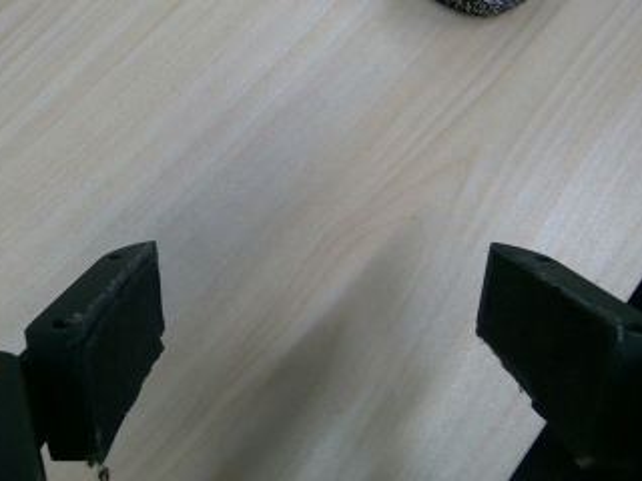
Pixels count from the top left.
<question>How far from the camera would you say the spot at pixel (566,115) is?
A: 10.3 cm B: 16.5 cm</question>
<answer>B: 16.5 cm</answer>
<question>Not the pixel distance, the real one: how far is the spot at pixel (165,295) from the spot at pixel (526,39)?
A: 33.5 cm B: 16.3 cm C: 8.0 cm</question>
<answer>B: 16.3 cm</answer>
<question>Taking depth into account, what's the distance between the spot at pixel (566,115) and the spot at pixel (283,137)?
A: 10.3 cm B: 18.4 cm C: 32.9 cm D: 5.8 cm</question>
<answer>A: 10.3 cm</answer>
<question>When you look at this picture and think about how far things are from the camera, which would you say is nearer, the spot at pixel (165,295) or the spot at pixel (584,407)?
A: the spot at pixel (584,407) B: the spot at pixel (165,295)</question>
<answer>A: the spot at pixel (584,407)</answer>
<question>How far is the spot at pixel (526,39) from where the picture was taken?
A: 10.9 cm B: 17.1 cm</question>
<answer>B: 17.1 cm</answer>
